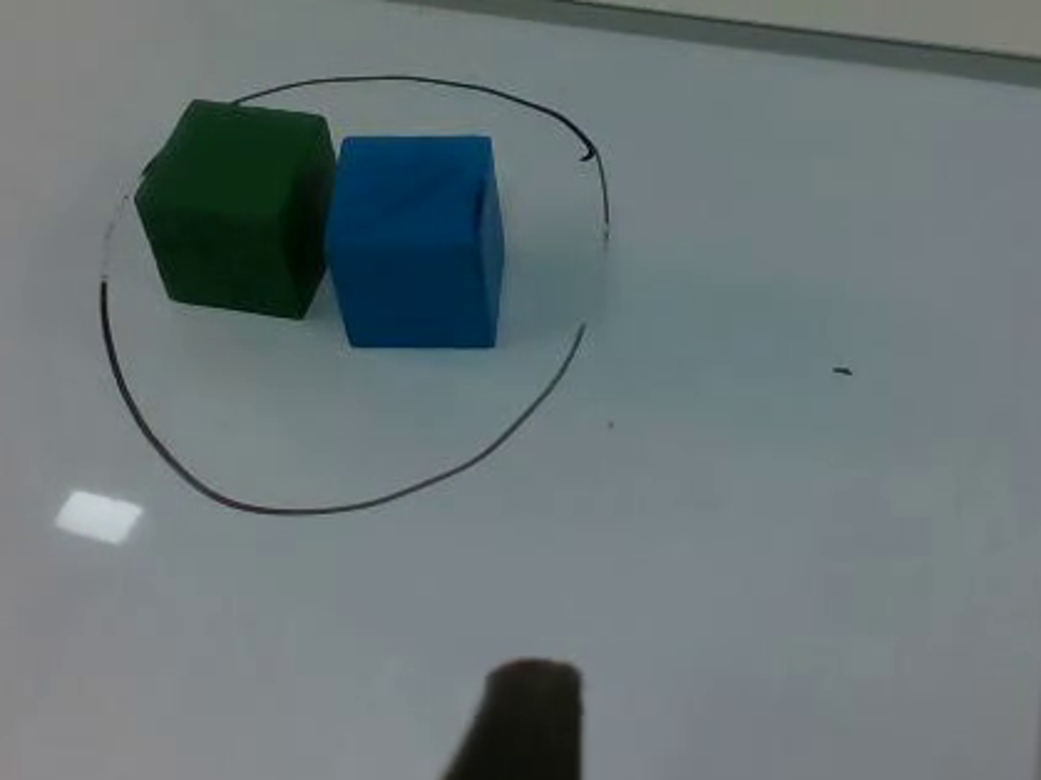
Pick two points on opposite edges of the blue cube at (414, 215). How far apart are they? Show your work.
Physical size ≈ 6.8 cm
Edges: (414, 137), (414, 349)
Apparent size = 349 − 137 = 212 px
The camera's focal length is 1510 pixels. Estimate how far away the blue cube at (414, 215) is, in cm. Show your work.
Distance = focal length × physical size ÷ apparent size = 1510 × 6.8 ÷ 212 = 48.4 cm
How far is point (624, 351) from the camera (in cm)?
49.2
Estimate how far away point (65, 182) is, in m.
0.566
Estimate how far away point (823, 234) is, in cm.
52.1
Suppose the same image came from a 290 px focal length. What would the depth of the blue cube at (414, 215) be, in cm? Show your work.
Distance = focal length × physical size ÷ apparent size = 290 × 6.8 ÷ 212 = 9.3 cm
